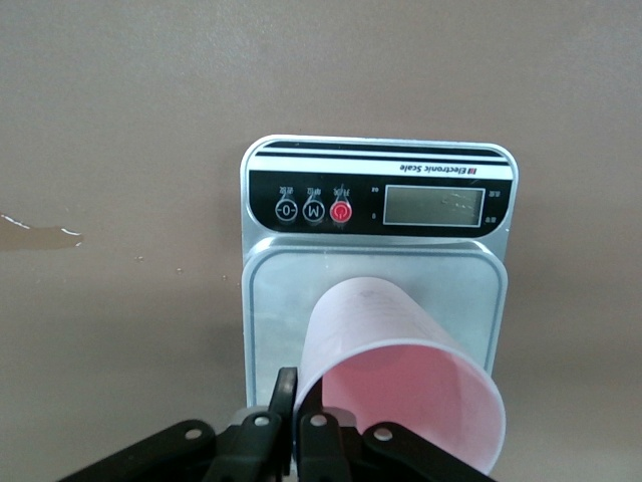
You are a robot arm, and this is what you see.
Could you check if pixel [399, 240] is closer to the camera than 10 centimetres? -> no
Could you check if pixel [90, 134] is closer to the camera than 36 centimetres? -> yes
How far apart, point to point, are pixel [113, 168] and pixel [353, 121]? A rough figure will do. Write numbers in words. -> fourteen centimetres
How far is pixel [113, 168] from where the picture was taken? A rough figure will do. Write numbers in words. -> twenty-two centimetres
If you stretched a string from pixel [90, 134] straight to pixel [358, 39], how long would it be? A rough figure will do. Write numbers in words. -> fifteen centimetres
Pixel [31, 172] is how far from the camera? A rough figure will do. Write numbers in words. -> twenty-two centimetres
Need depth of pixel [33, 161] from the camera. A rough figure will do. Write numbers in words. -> twenty-two centimetres
